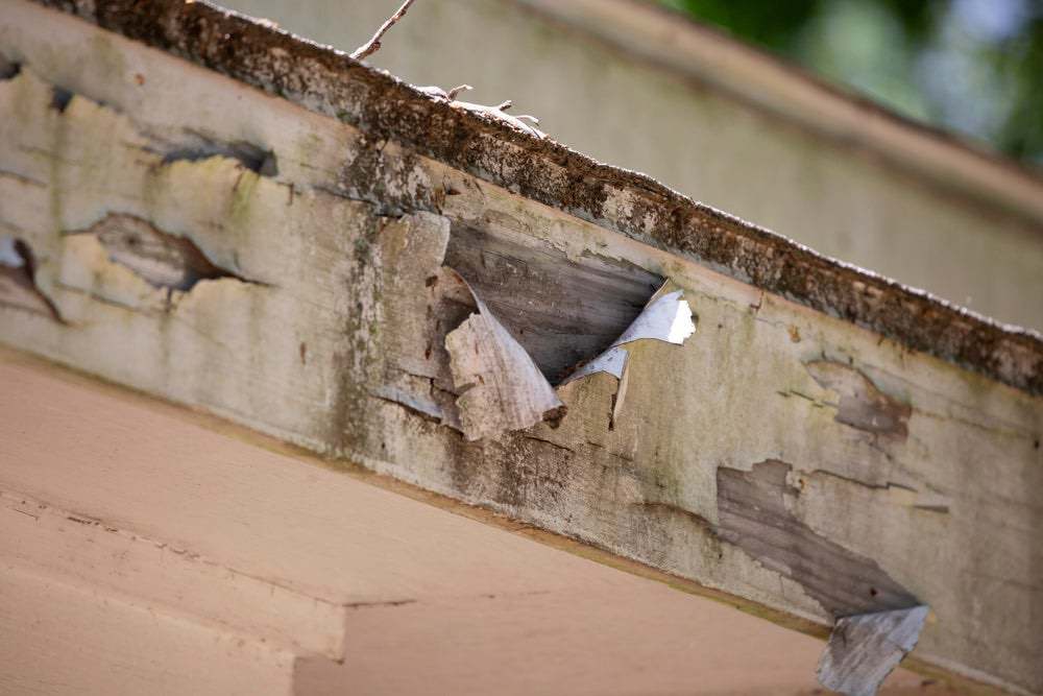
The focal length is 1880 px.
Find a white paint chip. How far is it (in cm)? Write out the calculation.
Location: (495, 379)
Endpoints: (462, 279), (520, 429)
Size in the image = sqrt((520 - 462)^2 + (429 - 279)^2) = 161 px
Real size: about 9.5 cm
Distance from the camera = focal length * real size / size in the image = 1880 * 9.5 / 161 = 110.9 cm
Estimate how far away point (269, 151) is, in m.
1.091
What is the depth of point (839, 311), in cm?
130.1
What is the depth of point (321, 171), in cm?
110.5
